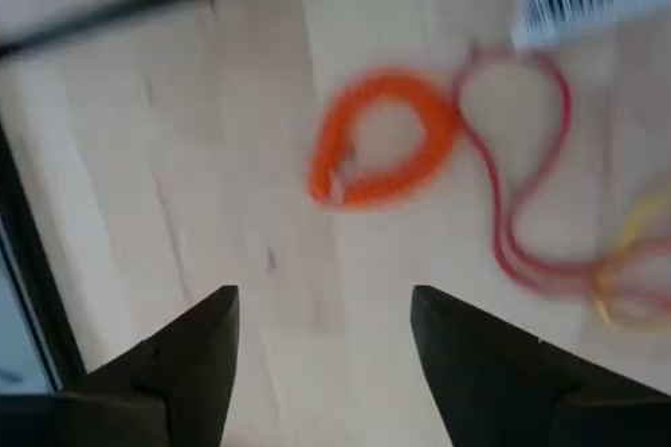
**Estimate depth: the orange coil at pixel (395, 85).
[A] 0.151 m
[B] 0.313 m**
A

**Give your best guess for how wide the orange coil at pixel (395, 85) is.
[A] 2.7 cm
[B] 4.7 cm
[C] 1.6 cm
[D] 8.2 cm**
B

